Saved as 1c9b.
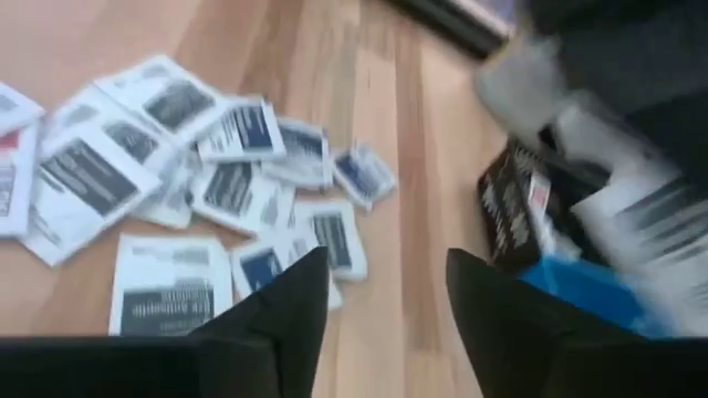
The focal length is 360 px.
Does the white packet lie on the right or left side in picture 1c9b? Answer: left
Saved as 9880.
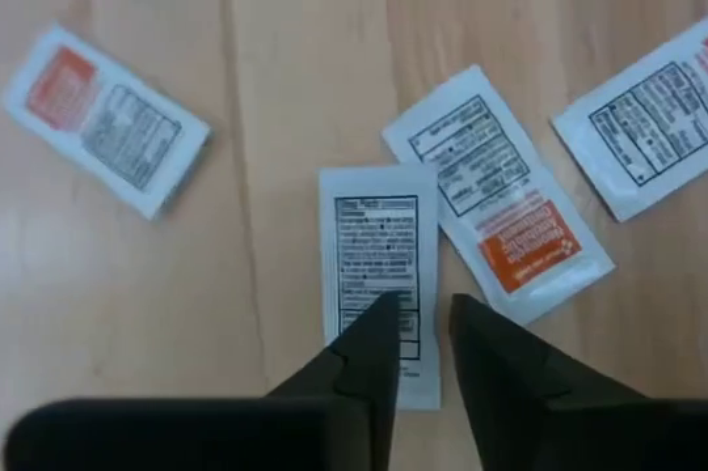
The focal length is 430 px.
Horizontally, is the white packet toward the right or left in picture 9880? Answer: right
